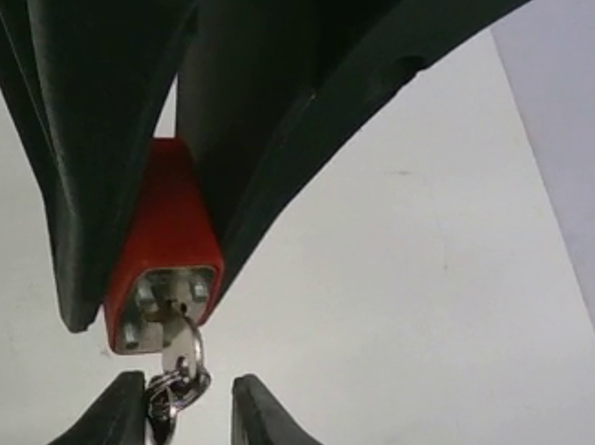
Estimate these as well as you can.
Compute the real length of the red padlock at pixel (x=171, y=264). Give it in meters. 0.035 meters, roughly.
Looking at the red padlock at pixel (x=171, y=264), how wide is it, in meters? Roughly 0.018 meters.
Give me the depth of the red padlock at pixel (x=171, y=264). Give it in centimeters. That's 12.4 centimeters.
